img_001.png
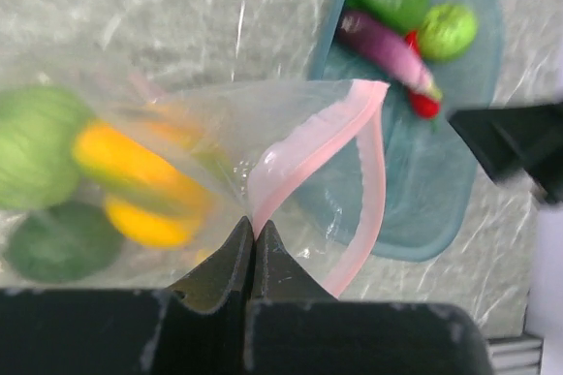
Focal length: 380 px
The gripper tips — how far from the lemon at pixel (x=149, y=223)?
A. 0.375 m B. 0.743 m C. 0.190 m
C
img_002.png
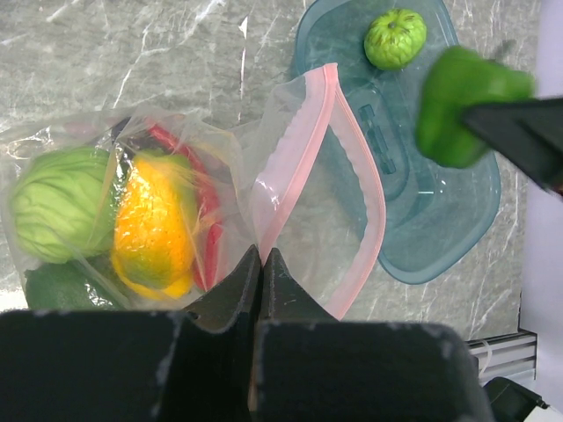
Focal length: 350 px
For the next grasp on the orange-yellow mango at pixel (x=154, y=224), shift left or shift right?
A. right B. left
B
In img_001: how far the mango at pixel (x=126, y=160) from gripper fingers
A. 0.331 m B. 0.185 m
B
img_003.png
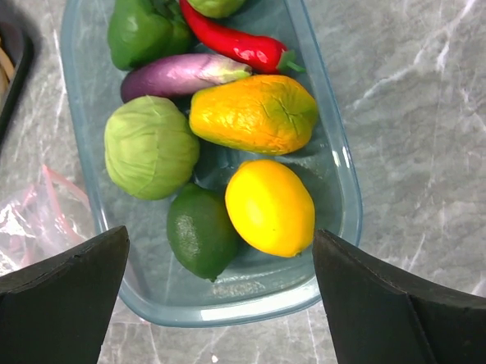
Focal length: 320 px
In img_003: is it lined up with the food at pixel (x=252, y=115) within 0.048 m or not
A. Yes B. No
A
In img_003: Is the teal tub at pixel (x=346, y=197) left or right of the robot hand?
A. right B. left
A
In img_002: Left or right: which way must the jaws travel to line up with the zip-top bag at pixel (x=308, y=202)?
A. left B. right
B
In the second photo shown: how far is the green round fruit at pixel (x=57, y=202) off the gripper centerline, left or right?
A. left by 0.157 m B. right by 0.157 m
A
